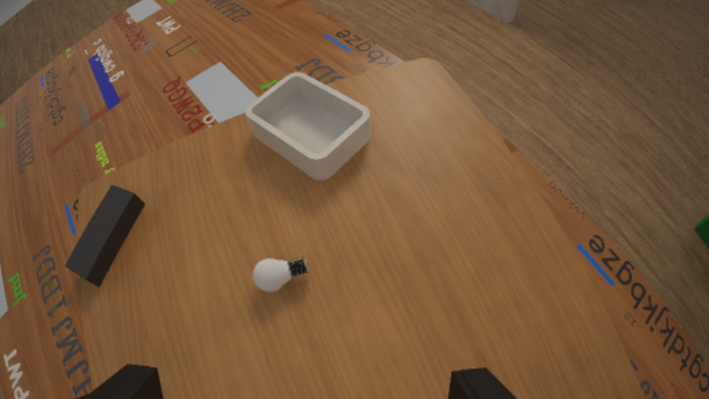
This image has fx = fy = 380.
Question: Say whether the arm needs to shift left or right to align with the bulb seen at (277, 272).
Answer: left

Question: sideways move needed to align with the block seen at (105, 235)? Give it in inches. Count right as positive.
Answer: -8.0

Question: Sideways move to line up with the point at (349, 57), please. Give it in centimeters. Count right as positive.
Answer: 2.8

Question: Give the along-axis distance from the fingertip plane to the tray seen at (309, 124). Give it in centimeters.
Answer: 28.1

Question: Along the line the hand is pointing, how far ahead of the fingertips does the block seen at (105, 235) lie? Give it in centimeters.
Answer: 21.1

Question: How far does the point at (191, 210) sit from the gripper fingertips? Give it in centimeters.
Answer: 27.5

